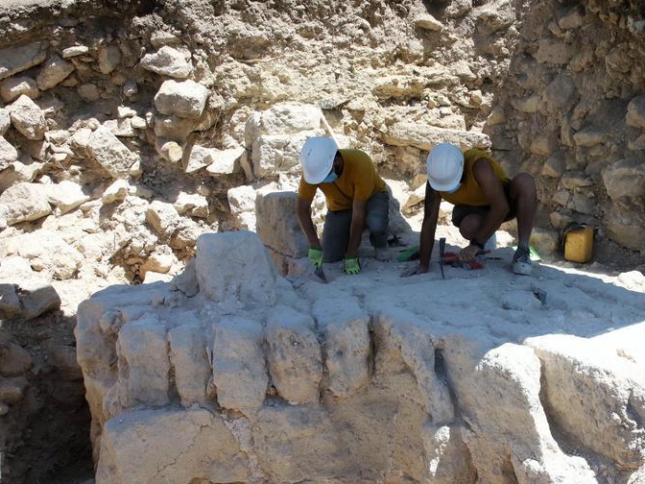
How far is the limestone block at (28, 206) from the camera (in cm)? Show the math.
Opposite edges: (0, 202), (44, 186)
Actual span ≈ 32.9 cm
Span in pixels = sqrt((44 - 0)^2 + (202 - 186)^2) = 47 px
Focal length ≈ 870 px
Depth = focal length * actual span / span in pixels = 870 * 32.9 / 47 = 609.0 cm
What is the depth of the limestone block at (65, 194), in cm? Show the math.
Opposite edges: (51, 204), (80, 185)
Actual span ≈ 25.2 cm
Span in pixels = sqrt((80 - 51)^2 + (204 - 185)^2) = 35 px
Depth = focal length * actual span / span in pixels = 870 * 25.2 / 35 = 626.4 cm
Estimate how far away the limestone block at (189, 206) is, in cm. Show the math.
Opposite edges: (173, 203), (208, 208)
Actual span ≈ 28.2 cm
Span in pixels = sqrt((208 - 173)^2 + (208 - 203)^2) = 35 px
Depth = focal length * actual span / span in pixels = 870 * 28.2 / 35 = 701.0 cm
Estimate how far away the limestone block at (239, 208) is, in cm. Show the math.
Opposite edges: (241, 185), (240, 229)
Actual span ≈ 33.2 cm
Span in pixels = sqrt((241 - 240)^2 + (229 - 185)^2) = 44 px
Depth = focal length * actual span / span in pixels = 870 * 33.2 / 44 = 656.5 cm
